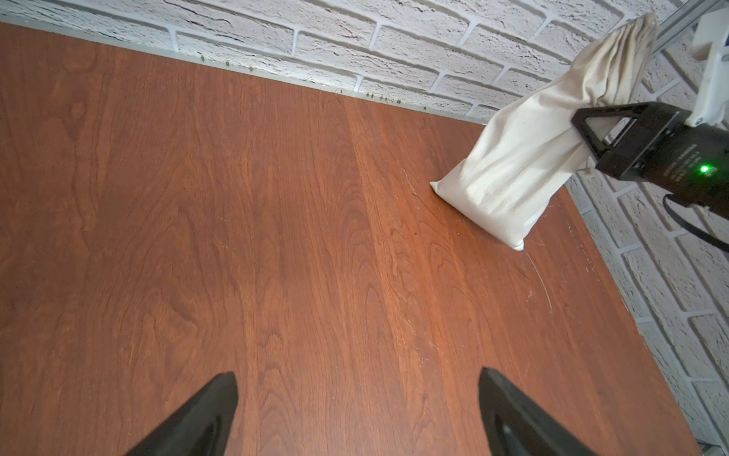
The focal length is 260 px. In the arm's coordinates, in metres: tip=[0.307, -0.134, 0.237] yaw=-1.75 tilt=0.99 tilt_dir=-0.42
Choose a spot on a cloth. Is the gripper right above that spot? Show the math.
Cloth: at (530, 149)
Going straight down, the gripper lands at: (288, 378)
Error right in the picture ≈ 0.287 m
Error up in the picture ≈ 0.272 m
Picture right, in the arm's axes = (cos(yaw), sin(yaw)) = (cos(-1.75), sin(-1.75)) = (-0.178, -0.984)
Picture up, in the arm's axes = (-sin(yaw), cos(yaw)) = (0.984, -0.178)
Move = error right * picture right + error up * picture up = 0.287 * (-0.178, -0.984) + 0.272 * (0.984, -0.178) = (0.217, -0.331) m
Target = tip + move = (0.307, -0.134) + (0.217, -0.331) = (0.524, -0.465) m
Distance to move = sqrt(0.217^2 + (-0.331)^2) = 0.396 m
Lined up (within 0.02 m)? 0.396 >= 0.02, so no
